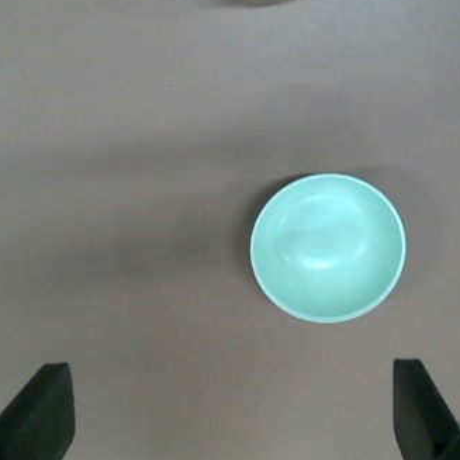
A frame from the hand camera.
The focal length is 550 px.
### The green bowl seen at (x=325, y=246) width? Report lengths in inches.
5.4

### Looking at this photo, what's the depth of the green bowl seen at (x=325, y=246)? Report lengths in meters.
0.510

